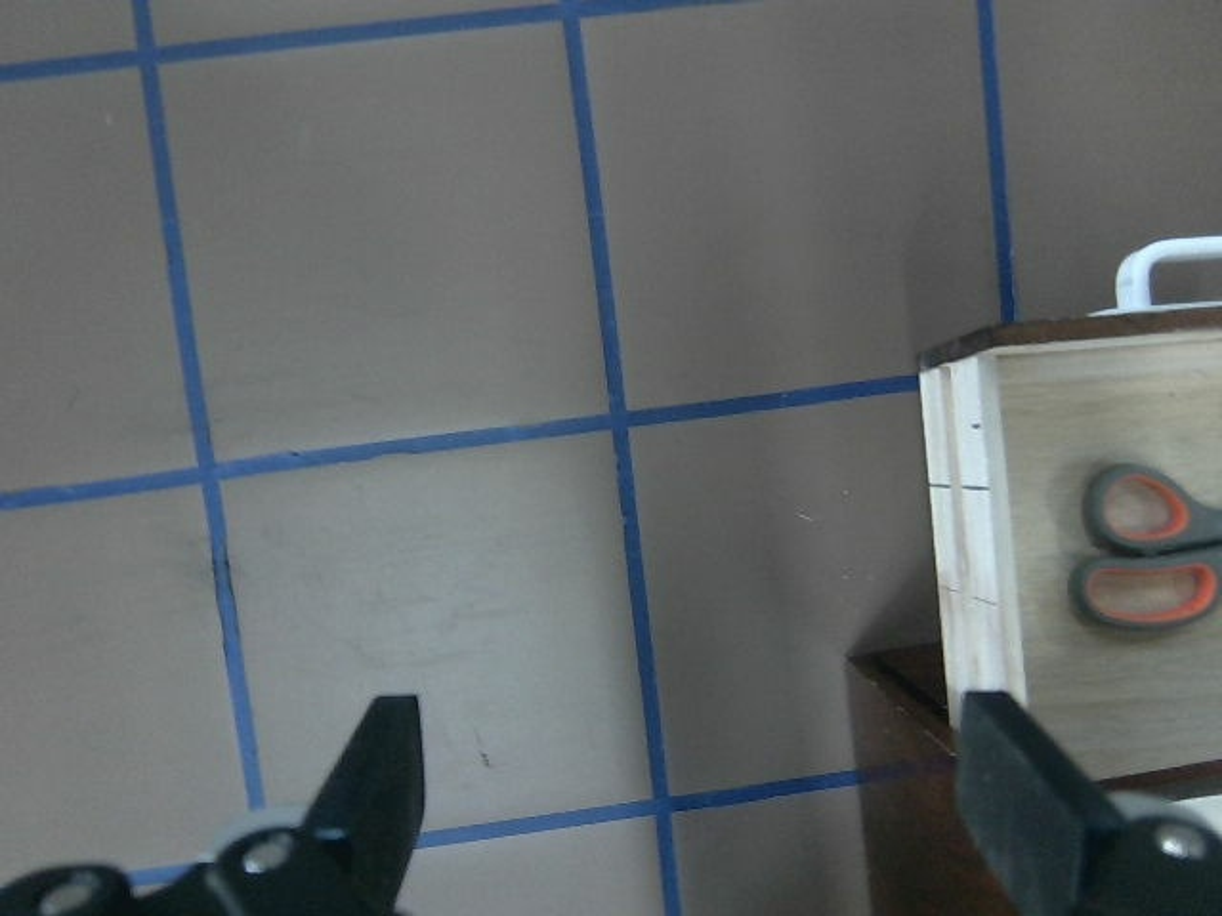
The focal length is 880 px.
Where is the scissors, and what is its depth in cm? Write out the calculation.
Position in the image: (1156, 582)
Opposite edges: (1137, 628), (1164, 476)
Apparent size = √((1164 − 1137)² + (628 − 476)²) = 154 px
True size ≈ 7.2 cm
Depth = focal length × true size ÷ apparent size = 880 × 7.2 ÷ 154 = 41.1 cm
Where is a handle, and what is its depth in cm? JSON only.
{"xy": [1135, 271], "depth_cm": 45.5}
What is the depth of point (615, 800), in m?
0.529
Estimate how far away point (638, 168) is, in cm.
52.6
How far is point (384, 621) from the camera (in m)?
0.523
